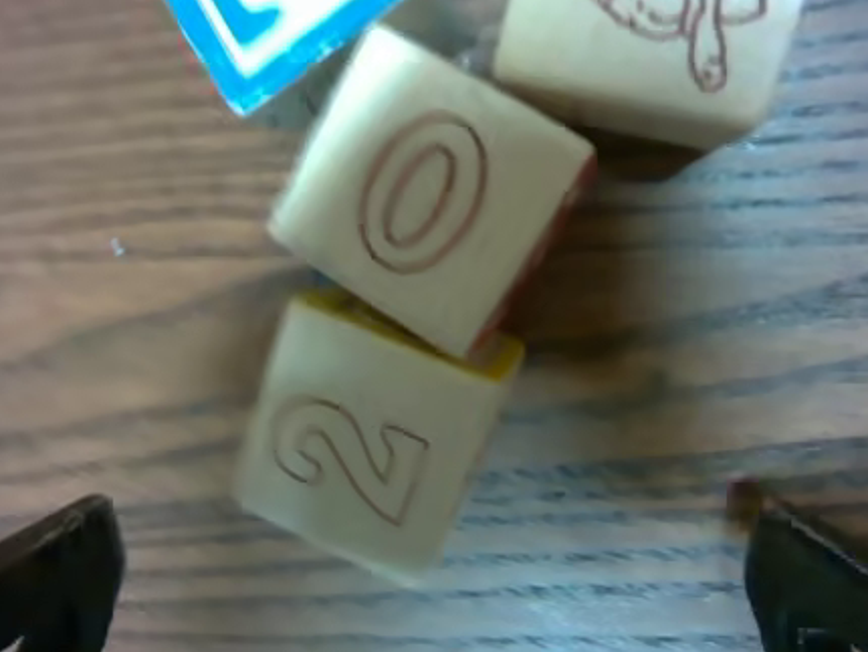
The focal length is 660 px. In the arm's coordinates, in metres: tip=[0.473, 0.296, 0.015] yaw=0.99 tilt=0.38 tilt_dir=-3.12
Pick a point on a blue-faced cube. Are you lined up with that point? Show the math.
Blue-faced cube: pixel (277, 5)
Where the gripper would land: (428, 534)
Gap right in the picture ≈ -0.017 m
Gap up in the picture ≈ 0.071 m
Picture right, in the arm's axes = (cos(yaw), sin(yaw)) = (cos(0.99), sin(0.99)) = (0.549, 0.836)
Picture up, in the arm's axes = (-sin(yaw), cos(yaw)) = (-0.836, 0.549)
Move = gap right * picture right + gap up * picture up = -0.017 * (0.549, 0.836) + 0.071 * (-0.836, 0.549) = (-0.069, 0.025) m
Goal = tip + move = (0.473, 0.296) + (-0.069, 0.025) = (0.404, 0.321) m
Distance to move = sqrt((-0.069)^2 + 0.025^2) = 0.073 m
Lined up (within 0.02 m)? 0.073 >= 0.02, so no
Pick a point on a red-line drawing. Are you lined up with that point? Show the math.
Red-line drawing: pixel (659, 25)
Where the gripper would land: (428, 534)
Gap right in the picture ≈ 0.028 m
Gap up in the picture ≈ 0.067 m
Picture right, in the arm's axes = (cos(yaw), sin(yaw)) = (cos(0.99), sin(0.99)) = (0.549, 0.836)
Picture up, in the arm's axes = (-sin(yaw), cos(yaw)) = (-0.836, 0.549)
Move = gap right * picture right + gap up * picture up = 0.028 * (0.549, 0.836) + 0.067 * (-0.836, 0.549) = (-0.041, 0.060) m
Goal = tip + move = (0.473, 0.296) + (-0.041, 0.060) = (0.432, 0.356) m
Distance to move = sqrt((-0.041)^2 + 0.060^2) = 0.073 m
Lined up (within 0.02 m)? 0.073 >= 0.02, so no
